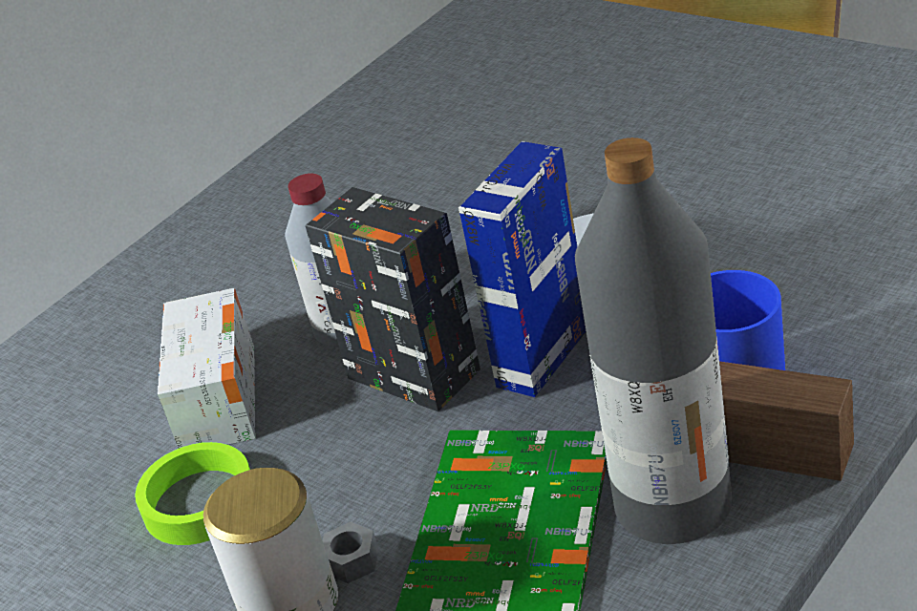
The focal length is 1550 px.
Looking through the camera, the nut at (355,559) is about 114.4 cm away.
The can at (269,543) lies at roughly 105.6 cm from the camera.
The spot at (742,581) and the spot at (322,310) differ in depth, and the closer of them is the spot at (742,581).
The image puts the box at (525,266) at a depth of 122.7 cm.
